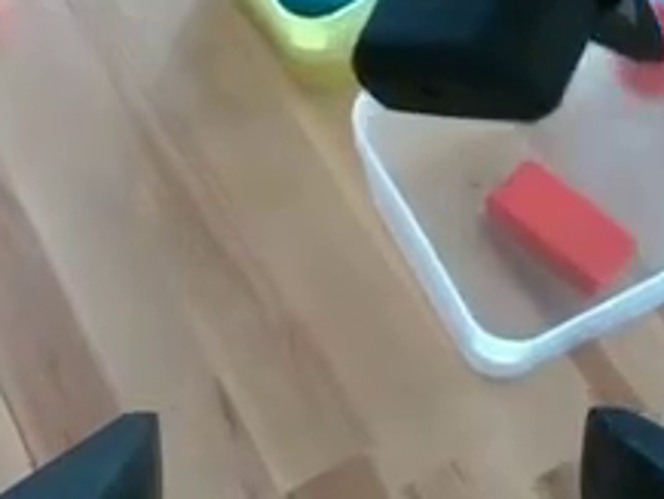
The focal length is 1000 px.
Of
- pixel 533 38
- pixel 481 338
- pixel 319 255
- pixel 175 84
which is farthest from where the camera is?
pixel 175 84

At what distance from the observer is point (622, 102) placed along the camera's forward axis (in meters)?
0.483

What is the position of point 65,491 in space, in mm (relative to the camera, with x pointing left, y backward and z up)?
(22, -82, -20)

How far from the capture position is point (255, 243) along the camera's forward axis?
45.6 cm

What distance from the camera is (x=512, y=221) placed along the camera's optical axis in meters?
0.442

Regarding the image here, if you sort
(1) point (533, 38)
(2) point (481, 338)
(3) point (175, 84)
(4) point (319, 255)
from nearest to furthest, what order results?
(1) point (533, 38)
(2) point (481, 338)
(4) point (319, 255)
(3) point (175, 84)

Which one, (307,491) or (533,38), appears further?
(307,491)

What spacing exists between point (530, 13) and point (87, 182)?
27.1cm

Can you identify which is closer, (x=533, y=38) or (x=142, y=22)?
(x=533, y=38)

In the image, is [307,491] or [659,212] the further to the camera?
[659,212]

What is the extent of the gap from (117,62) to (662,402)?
305 millimetres

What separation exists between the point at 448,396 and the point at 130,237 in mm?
163

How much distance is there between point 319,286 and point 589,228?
120 millimetres

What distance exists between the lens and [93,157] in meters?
0.478

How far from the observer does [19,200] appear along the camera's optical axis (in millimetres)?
469

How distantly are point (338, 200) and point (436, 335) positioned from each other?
0.261 feet

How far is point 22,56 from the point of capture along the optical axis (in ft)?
1.655

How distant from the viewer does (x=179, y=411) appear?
16.66 inches

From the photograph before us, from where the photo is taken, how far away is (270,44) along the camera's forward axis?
502mm

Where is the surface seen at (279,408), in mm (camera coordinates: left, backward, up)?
(23, -423, -69)

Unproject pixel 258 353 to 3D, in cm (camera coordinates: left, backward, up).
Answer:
(3.3, -43.4, -4.6)

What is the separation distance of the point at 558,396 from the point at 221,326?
149 mm

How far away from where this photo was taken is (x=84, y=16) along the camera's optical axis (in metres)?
0.514
